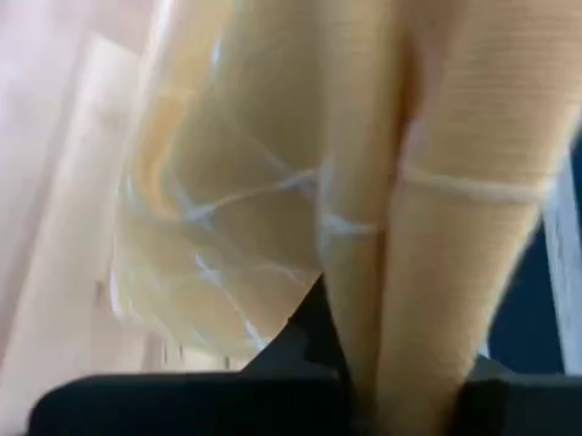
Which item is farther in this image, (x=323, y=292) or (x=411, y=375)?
(x=323, y=292)

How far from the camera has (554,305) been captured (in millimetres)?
285

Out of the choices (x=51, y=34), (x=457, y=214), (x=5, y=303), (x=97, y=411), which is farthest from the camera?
(x=51, y=34)

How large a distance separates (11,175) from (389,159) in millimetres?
310

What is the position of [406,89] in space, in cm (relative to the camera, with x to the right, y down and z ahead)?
(1.9, -2.1, 6.3)

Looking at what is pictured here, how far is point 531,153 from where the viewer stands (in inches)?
2.08

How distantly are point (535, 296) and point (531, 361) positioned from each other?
0.051 meters

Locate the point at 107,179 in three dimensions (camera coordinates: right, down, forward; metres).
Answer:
(-0.149, -0.032, 0.326)

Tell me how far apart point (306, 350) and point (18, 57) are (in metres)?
0.351

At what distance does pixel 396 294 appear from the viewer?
0.064 meters

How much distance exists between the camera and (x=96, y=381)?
0.114 ft

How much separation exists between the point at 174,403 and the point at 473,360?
0.046m

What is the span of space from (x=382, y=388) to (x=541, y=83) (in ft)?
0.173

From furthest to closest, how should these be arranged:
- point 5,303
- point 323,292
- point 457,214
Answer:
point 5,303 → point 323,292 → point 457,214

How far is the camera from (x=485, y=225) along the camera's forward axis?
0.183 ft

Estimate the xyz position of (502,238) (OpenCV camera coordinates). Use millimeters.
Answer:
(31, 3, 56)

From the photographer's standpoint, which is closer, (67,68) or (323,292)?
(323,292)

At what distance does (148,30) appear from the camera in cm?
37.5

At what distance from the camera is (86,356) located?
292 millimetres

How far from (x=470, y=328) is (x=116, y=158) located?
330 millimetres

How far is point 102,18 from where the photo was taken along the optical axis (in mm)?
350

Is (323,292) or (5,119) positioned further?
(5,119)

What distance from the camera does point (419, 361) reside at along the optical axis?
0.193ft
